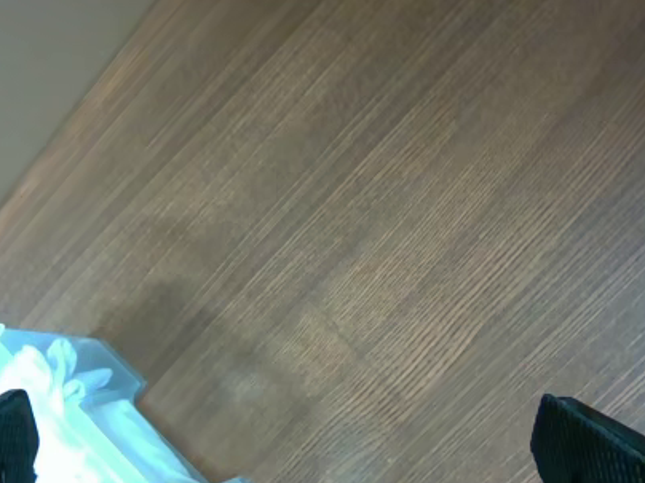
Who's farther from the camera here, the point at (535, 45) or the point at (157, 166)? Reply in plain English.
The more distant is the point at (157, 166).
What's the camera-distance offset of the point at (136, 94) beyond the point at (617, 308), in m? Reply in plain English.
0.118 m more distance.
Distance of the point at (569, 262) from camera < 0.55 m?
Yep
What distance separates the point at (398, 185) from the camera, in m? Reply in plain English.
The point at (398, 185) sits about 0.376 m away.
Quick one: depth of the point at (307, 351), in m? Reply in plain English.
I'd say 0.377 m.
